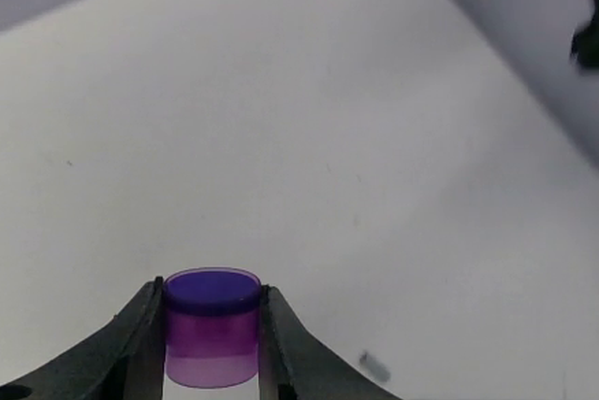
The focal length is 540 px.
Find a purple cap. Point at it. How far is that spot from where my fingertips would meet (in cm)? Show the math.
Where the fingertips would meet: at (216, 296), depth ≈ 14.9 cm
Purple cap: at (209, 336), depth ≈ 13.5 cm
Forward = object depth − fingertip depth = 13.5 − 14.9 = -1.4 cm
Right of the fingertips ≈ -0.1 cm
Down from the fingertips ≈ 0.8 cm
Straight-line distance = √(forward² + right² + down²) = √((-1.4)² + (-0.1)² + 0.8²) = 1.6 cm
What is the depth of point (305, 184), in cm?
54.2
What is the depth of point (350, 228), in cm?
53.8
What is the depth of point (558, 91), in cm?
66.8
